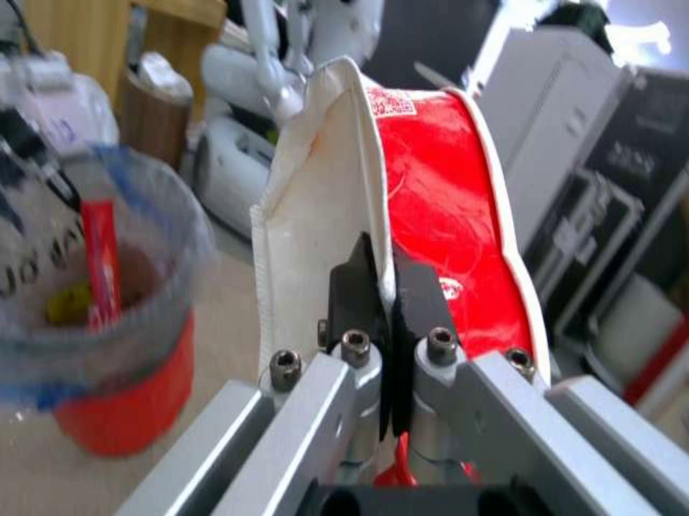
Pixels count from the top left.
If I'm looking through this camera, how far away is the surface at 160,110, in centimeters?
116.9

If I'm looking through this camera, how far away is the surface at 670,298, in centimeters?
175.4

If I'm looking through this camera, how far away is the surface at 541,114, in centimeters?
148.9

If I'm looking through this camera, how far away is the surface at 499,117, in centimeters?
164.8

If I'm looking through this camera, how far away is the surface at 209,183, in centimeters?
121.1

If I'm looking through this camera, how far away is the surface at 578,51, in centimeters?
141.2

